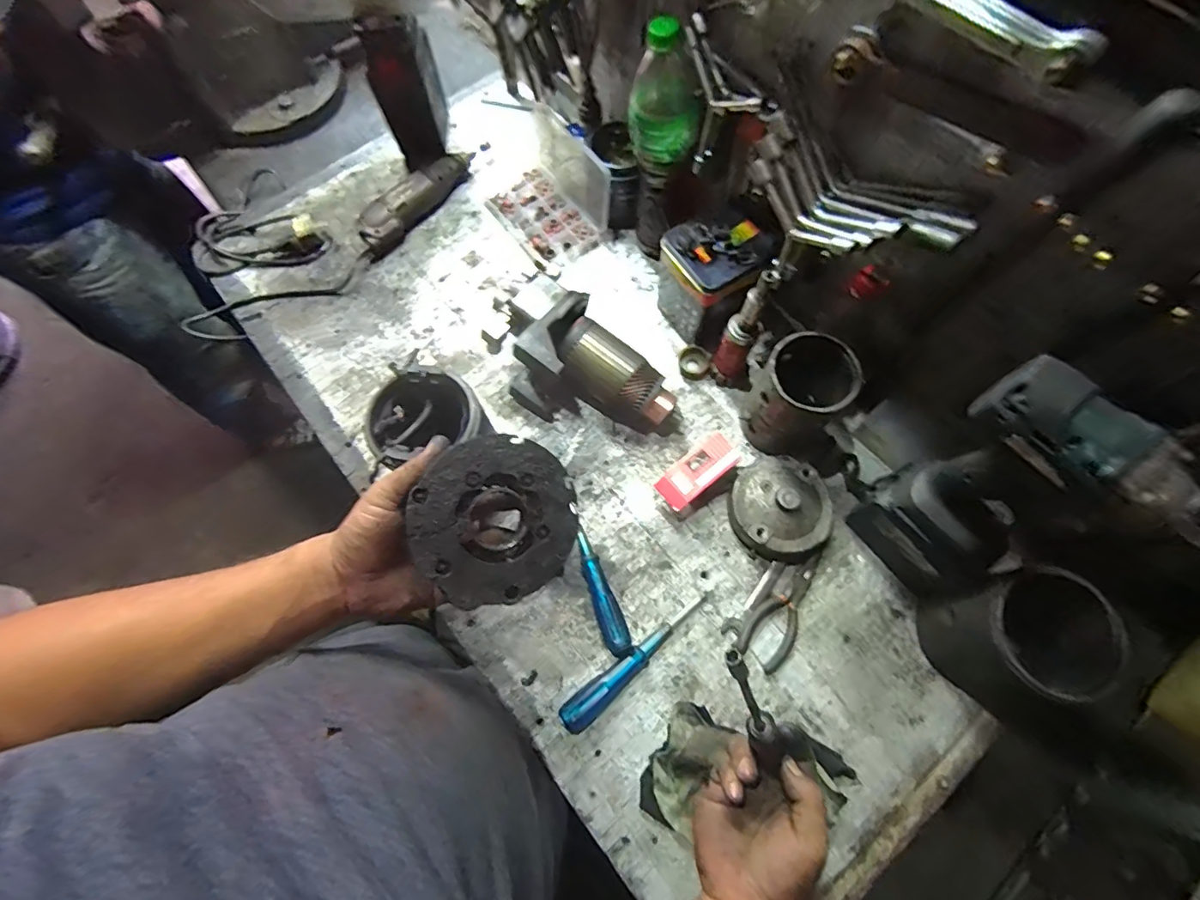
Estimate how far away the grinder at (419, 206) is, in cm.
74.9
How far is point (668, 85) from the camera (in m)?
0.52
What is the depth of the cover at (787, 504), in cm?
57.6
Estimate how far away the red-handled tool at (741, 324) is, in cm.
58.2
